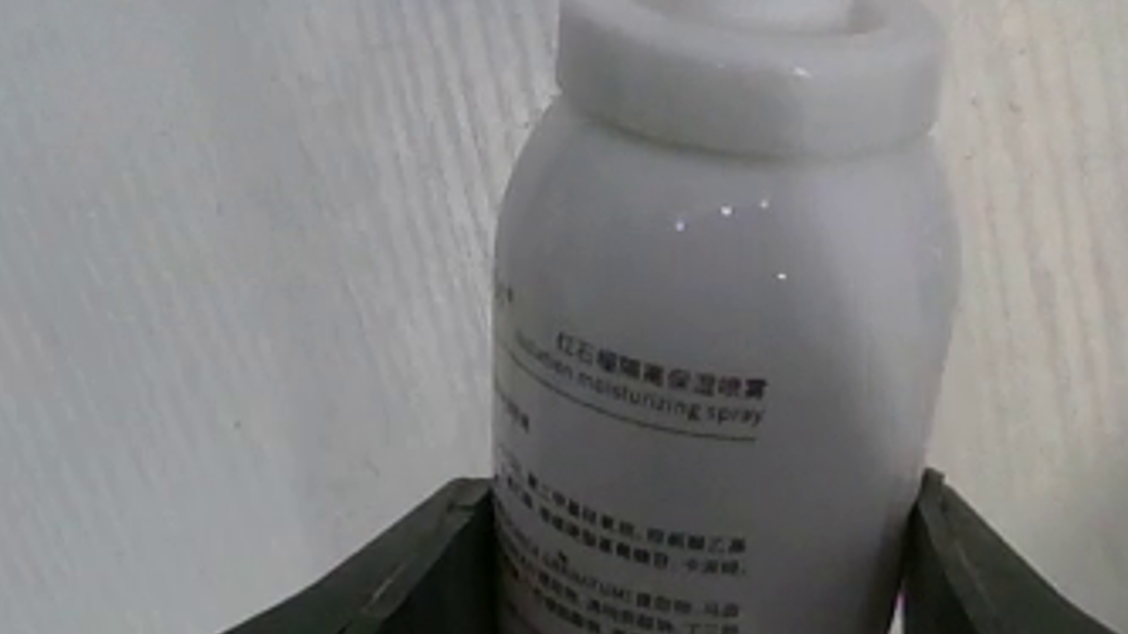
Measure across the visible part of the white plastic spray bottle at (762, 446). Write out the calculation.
Actual size ≈ 4.0 cm
Edge pixels: (496, 443), (923, 449)
Size in pixels = √((923 − 496)² + (449 − 443)²) = 427 px
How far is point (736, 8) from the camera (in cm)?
10.8
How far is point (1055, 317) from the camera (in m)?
0.214
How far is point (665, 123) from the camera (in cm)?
10.5
